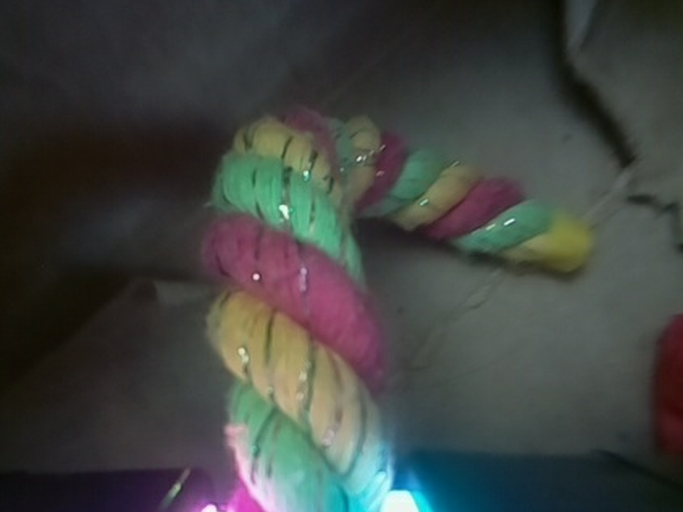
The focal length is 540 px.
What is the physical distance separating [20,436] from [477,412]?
111 mm

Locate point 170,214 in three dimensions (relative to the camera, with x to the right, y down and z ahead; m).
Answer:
(-0.040, -0.010, 0.125)

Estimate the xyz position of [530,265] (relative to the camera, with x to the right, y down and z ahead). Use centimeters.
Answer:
(4.5, 0.2, 13.3)

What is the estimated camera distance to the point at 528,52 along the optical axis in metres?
0.14

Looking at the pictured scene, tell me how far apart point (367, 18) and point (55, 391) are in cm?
11.5

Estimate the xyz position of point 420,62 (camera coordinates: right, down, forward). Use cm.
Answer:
(1.9, -4.7, 13.5)

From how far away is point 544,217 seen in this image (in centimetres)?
12.2

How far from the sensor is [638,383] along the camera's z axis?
128mm

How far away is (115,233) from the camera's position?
12.2cm

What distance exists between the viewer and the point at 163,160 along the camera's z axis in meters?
0.12

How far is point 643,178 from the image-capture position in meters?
0.13

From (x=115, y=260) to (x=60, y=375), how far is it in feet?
0.10

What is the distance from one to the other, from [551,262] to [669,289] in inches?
1.32

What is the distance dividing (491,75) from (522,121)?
0.045 feet

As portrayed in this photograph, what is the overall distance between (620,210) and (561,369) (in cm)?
4.1

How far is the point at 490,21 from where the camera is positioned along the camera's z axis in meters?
0.14

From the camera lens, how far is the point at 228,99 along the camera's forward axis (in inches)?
4.84

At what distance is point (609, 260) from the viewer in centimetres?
13.3
